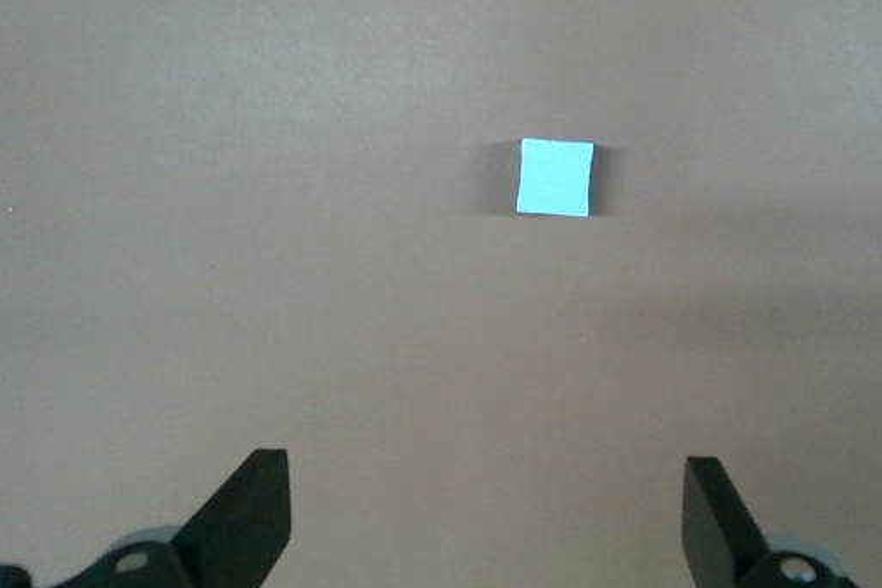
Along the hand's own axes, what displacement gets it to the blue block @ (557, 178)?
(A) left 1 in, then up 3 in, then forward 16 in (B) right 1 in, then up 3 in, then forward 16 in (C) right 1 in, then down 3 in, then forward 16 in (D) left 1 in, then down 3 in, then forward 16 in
(B)
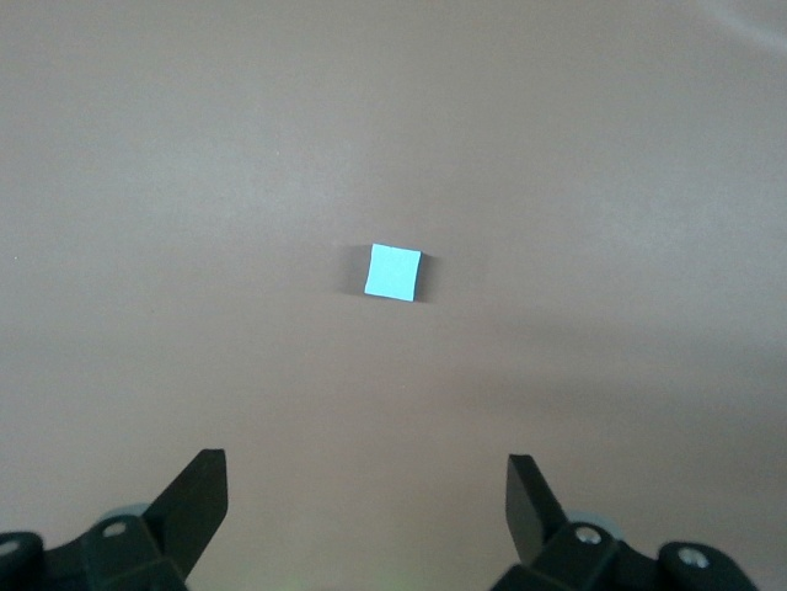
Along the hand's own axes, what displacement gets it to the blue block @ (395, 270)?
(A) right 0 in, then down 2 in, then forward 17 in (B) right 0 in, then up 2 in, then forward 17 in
(B)
